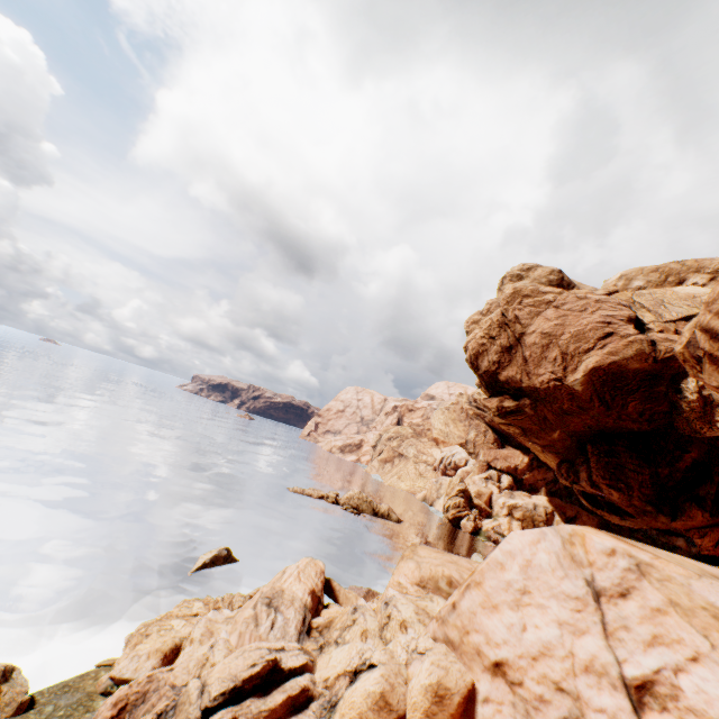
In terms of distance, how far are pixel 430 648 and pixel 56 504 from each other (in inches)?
1141

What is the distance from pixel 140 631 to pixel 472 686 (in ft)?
41.1

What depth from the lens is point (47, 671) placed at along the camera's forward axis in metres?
13.2

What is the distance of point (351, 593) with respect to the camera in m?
14.8

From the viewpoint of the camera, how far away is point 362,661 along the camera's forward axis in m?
10.3

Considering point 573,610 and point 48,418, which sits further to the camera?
point 48,418

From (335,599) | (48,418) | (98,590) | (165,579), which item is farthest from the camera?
(48,418)

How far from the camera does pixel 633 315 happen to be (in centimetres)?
3322

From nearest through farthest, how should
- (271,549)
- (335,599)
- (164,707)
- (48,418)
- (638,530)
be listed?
(164,707)
(335,599)
(271,549)
(48,418)
(638,530)

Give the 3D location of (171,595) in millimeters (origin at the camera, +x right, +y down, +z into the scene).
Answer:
(-10272, 12910, 19625)

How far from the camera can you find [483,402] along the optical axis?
142ft

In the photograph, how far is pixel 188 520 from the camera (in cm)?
3022

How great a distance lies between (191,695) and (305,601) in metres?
4.17

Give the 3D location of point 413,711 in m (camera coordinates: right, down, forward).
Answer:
(1.29, 8.33, 8.51)

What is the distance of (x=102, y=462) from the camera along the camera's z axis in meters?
38.4

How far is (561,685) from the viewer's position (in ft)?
26.3

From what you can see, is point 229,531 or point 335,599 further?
point 229,531

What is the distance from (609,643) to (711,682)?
5.41 ft

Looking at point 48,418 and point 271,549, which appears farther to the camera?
point 48,418

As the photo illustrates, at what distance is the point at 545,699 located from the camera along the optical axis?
8.06 metres

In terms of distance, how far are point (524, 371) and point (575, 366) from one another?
17.6 ft

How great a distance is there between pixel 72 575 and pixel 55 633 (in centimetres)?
457

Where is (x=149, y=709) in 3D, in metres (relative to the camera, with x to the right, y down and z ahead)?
(-6.09, 10.18, 10.45)
